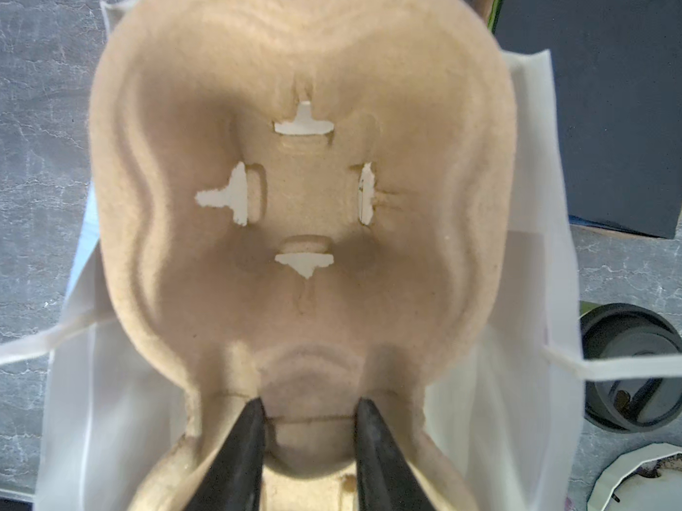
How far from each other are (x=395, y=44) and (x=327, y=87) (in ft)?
0.069

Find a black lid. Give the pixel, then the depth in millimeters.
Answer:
[661,397], 263 millimeters

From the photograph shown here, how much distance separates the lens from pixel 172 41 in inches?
2.84

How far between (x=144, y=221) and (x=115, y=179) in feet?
0.038

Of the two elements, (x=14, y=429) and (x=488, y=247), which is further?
(x=14, y=429)

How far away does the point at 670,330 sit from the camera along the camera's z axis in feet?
0.881

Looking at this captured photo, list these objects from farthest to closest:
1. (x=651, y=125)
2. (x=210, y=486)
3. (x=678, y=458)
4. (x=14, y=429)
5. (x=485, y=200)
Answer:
(x=678, y=458)
(x=14, y=429)
(x=651, y=125)
(x=485, y=200)
(x=210, y=486)

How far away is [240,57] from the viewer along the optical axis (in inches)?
3.17

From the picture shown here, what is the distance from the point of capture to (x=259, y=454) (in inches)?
3.14

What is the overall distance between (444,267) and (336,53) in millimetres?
60

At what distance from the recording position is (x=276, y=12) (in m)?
0.072

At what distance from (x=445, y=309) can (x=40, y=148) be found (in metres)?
0.427

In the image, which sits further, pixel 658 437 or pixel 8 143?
pixel 658 437

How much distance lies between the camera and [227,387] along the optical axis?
0.095 m

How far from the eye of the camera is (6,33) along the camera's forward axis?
0.296m

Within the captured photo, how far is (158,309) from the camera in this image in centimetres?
8.4

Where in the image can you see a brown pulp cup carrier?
[301, 154]

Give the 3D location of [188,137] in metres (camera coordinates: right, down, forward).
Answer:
(-0.044, -0.032, 0.089)

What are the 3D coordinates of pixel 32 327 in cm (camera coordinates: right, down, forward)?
(-33.5, 7.4, 32.8)
